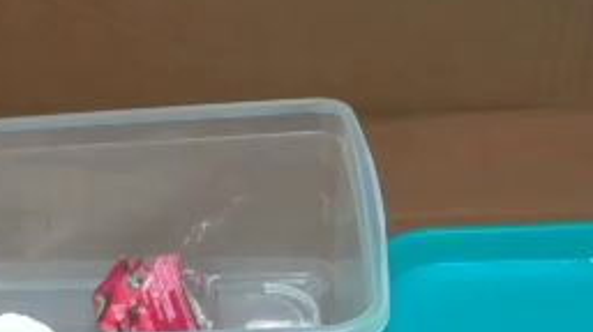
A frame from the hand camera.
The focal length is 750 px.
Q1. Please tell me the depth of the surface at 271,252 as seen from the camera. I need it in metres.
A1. 0.417 m.

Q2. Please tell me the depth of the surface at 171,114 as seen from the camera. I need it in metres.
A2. 0.377 m.

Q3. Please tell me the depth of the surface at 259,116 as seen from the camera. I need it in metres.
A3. 0.370 m.

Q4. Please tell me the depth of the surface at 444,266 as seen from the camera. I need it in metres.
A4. 0.422 m.

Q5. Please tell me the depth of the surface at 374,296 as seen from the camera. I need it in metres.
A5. 0.231 m.

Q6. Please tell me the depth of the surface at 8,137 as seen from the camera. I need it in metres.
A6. 0.380 m.

